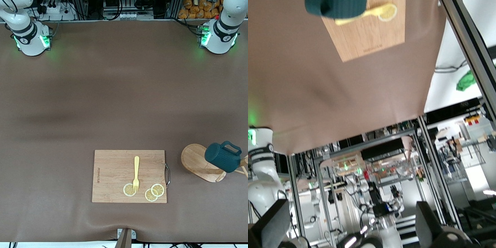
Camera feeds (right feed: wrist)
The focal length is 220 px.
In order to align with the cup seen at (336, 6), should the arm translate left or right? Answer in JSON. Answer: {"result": "left"}
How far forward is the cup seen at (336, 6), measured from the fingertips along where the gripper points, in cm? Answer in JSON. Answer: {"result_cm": 9.9}
